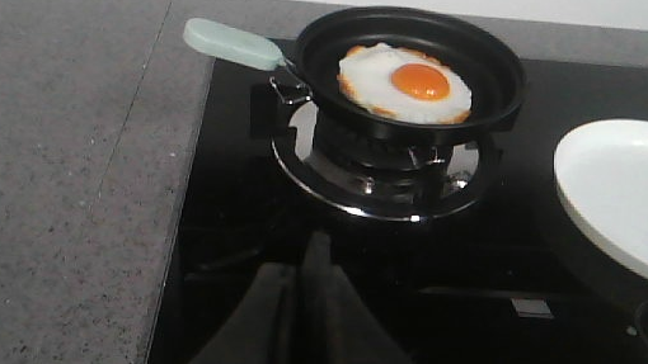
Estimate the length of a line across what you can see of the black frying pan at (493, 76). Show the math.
Real span: about 22.3 cm
Edge pixels: (184, 33), (521, 97)
Span in the image = sqrt((521 - 184)^2 + (97 - 33)^2) = 343 px
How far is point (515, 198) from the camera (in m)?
0.469
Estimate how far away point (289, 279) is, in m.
0.116
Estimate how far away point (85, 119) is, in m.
0.501
